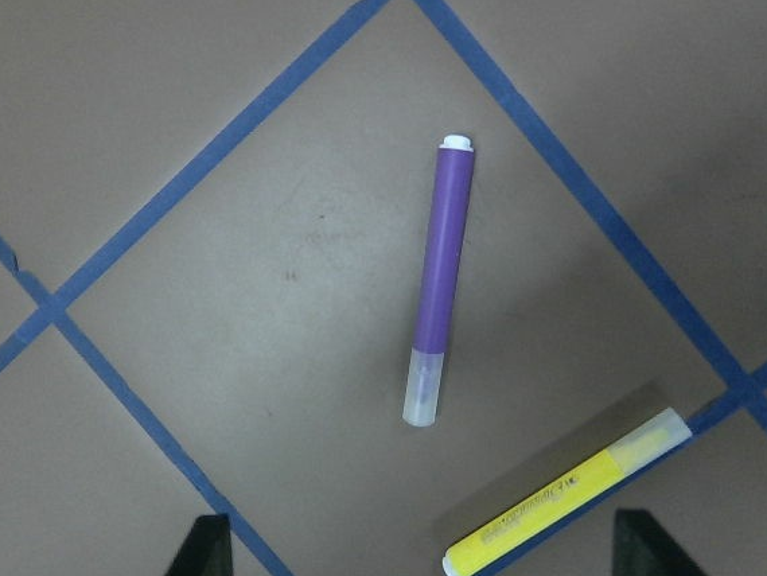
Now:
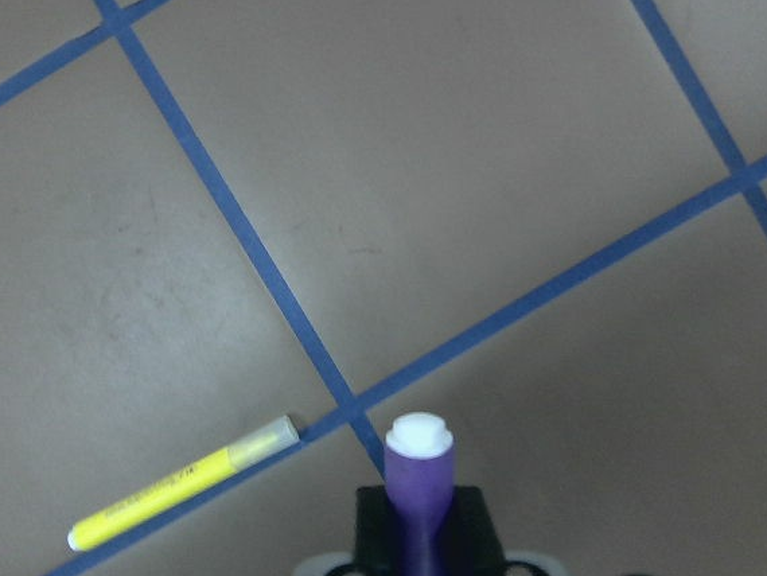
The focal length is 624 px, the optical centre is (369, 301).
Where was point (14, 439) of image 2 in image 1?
[358, 469]
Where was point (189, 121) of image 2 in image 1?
[508, 79]
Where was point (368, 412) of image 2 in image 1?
[765, 391]
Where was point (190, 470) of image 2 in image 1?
[570, 480]
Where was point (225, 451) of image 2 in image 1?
[607, 453]
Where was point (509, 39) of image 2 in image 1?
out of view
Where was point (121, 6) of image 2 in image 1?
out of view
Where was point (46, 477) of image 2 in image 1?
[399, 504]
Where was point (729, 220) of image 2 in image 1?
out of view
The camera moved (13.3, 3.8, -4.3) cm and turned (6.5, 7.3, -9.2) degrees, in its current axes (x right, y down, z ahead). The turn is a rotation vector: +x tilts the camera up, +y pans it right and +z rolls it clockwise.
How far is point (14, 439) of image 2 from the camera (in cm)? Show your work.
In image 1: (358, 469)
Lens distortion: small
Corrected for the turn = (358, 469) rotated by (-6.5, -7.3, 9.2) degrees = (242, 540)
Shift in x = 242 - 14 = 228 px
Pixels from centre = 242 - 369 = -127 px
Depth = (focal length * move right - pixels from centre * move ahead) / shift = (624 * 13.3 - (-127) * (-4.3)) / 228 = (8299.2 - 546.1) / 228 = 7753.1 / 228 = 34.0 cm
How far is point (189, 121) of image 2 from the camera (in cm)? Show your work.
In image 1: (508, 79)
Lens distortion: small
Corrected for the turn = (508, 79) rotated by (-6.5, -7.3, 9.2) degrees = (450, 177)
Shift in x = 450 - 189 = 261 px
Pixels from centre = 450 - 369 = 81 px
Depth = (focal length * move right - pixels from centre * move ahead) / shift = (624 * 13.3 - 81 * (-4.3)) / 261 = (8299.2 - (-348.3)) / 261 = 8647.5 / 261 = 33.1 cm
